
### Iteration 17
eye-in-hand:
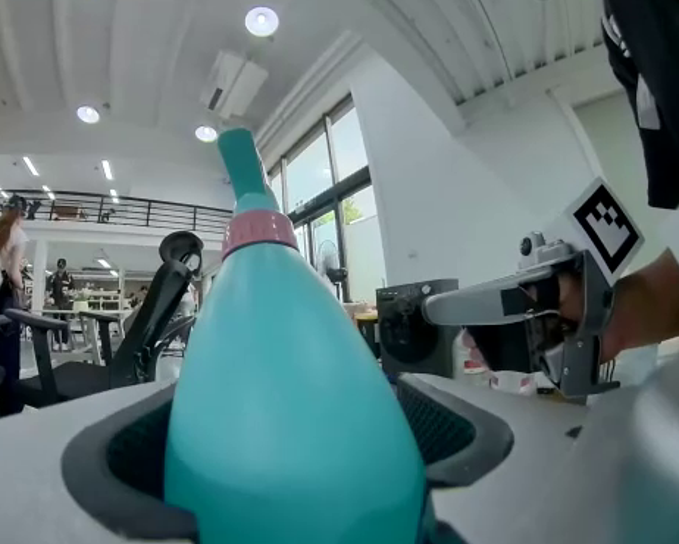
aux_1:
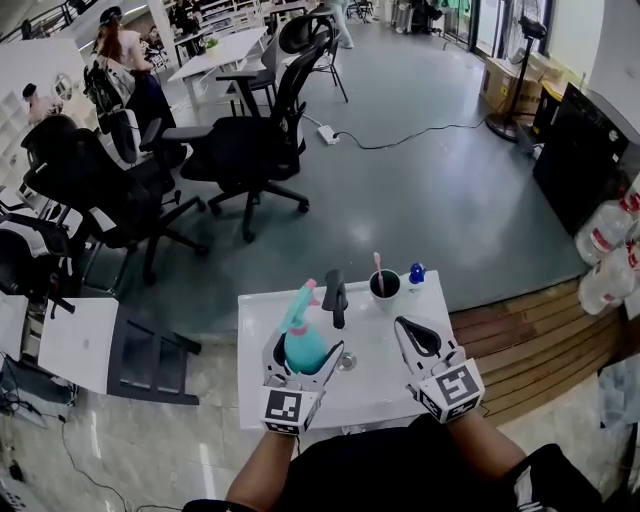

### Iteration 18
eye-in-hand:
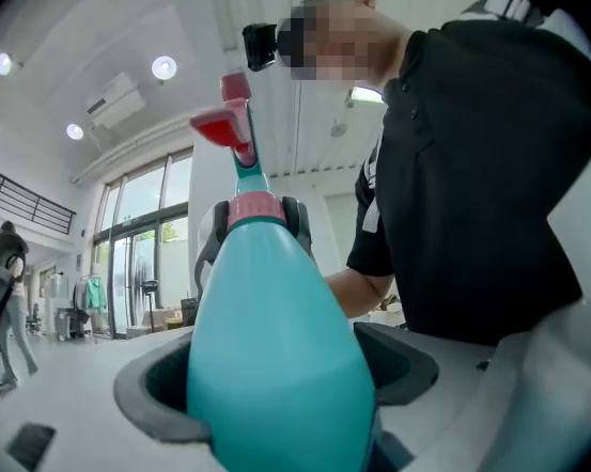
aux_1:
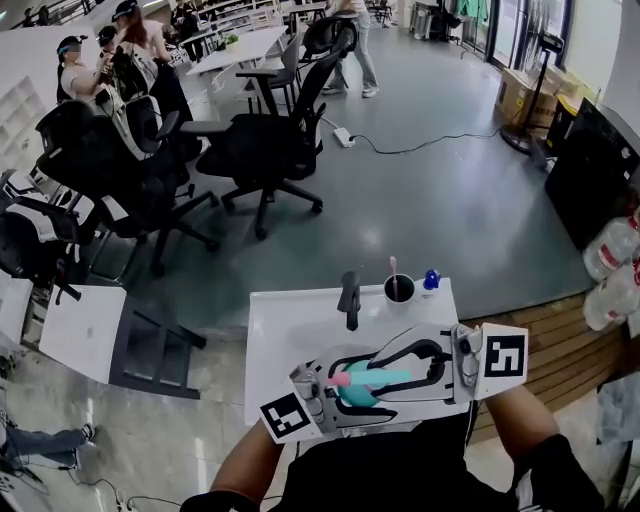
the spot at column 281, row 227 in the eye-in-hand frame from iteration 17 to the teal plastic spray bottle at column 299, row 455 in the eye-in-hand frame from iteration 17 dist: 9 centimeters.
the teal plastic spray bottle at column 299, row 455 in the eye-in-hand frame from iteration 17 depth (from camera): 5 centimeters.
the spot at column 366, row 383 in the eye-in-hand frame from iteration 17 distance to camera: 7 centimeters.
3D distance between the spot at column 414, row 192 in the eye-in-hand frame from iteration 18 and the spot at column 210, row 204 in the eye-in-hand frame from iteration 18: 123 centimeters.
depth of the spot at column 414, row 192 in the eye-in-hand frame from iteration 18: 20 centimeters.
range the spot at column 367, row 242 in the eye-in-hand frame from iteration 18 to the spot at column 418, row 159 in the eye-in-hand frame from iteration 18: 18 centimeters.
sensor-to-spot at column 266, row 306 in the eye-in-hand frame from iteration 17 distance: 7 centimeters.
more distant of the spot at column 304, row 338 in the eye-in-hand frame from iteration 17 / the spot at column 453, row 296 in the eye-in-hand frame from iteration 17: The spot at column 453, row 296 in the eye-in-hand frame from iteration 17.
